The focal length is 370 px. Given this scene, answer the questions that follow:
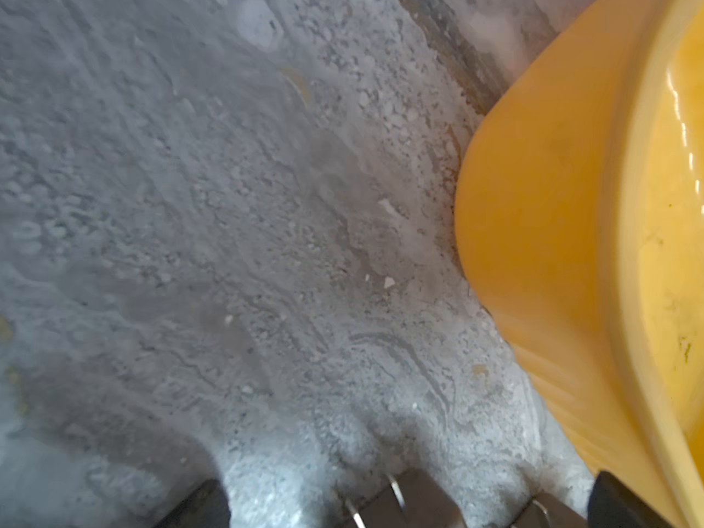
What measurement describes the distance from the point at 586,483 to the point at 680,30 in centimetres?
18.7

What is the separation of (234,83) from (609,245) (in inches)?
3.42

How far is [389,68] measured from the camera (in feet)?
0.351

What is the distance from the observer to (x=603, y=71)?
6.2cm

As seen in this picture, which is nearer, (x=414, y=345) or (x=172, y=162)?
(x=172, y=162)

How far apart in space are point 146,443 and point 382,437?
0.209ft

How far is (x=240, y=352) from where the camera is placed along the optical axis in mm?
99

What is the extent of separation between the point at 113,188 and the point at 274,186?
0.108ft

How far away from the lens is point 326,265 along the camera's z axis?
105 mm

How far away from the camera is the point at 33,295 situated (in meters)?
0.084

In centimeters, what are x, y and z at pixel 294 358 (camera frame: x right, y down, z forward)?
(-1.5, 2.5, 10.4)

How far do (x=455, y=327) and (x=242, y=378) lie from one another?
0.226 feet

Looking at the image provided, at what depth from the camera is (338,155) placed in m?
0.104

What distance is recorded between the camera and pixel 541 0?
0.125 metres

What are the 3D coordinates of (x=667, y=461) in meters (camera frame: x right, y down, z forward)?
(0.070, 0.041, 0.070)

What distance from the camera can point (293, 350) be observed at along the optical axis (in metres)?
0.104

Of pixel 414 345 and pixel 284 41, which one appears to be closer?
pixel 284 41

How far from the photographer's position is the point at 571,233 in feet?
0.211

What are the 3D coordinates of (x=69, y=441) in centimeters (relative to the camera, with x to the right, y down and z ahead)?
(-6.0, 3.6, 8.8)

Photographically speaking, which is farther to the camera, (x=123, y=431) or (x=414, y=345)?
(x=414, y=345)

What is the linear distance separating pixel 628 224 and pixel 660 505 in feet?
0.300
